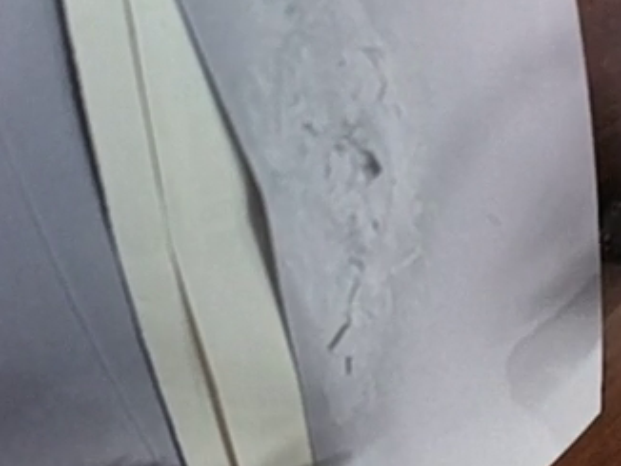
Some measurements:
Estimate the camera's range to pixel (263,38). Approx. 0.082 m
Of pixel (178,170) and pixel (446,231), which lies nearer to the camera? Pixel (178,170)
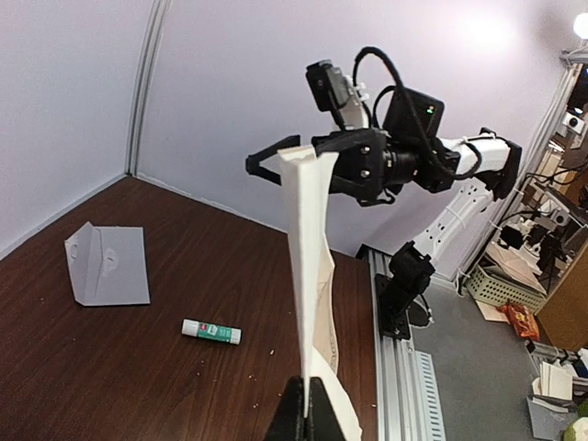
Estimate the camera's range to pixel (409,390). Approx. 0.465 m
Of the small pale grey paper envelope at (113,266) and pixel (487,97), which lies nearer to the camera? The small pale grey paper envelope at (113,266)
